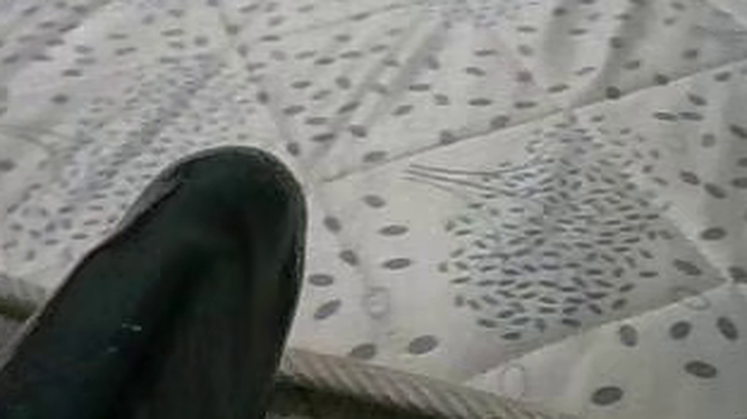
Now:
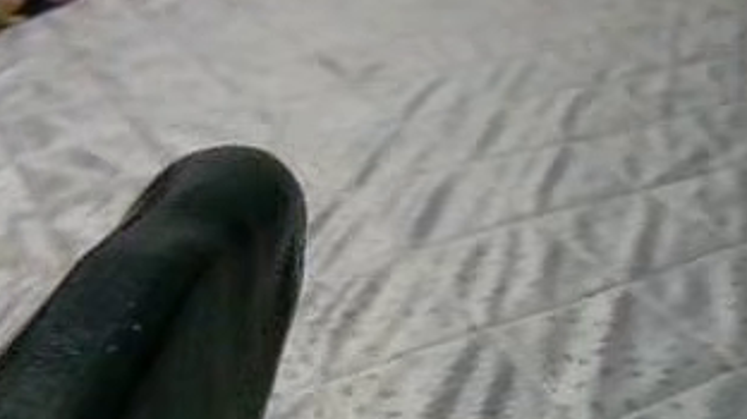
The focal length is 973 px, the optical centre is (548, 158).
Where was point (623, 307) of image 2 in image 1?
out of view
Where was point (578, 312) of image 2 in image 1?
out of view
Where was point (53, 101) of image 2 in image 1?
out of view
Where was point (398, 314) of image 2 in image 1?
out of view
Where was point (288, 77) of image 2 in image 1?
out of view
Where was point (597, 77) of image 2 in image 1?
out of view
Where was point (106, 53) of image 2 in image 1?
out of view
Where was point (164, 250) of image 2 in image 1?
on the gripper
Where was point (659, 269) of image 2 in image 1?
out of view
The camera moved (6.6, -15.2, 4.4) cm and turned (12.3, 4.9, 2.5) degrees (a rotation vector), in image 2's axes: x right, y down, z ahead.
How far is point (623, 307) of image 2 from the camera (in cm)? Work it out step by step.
Match in image 1: out of view, so can't triangulate
Estimated depth ≈ 57.2 cm
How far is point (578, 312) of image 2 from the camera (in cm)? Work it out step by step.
Match in image 1: out of view, so can't triangulate
Estimated depth ≈ 56.8 cm
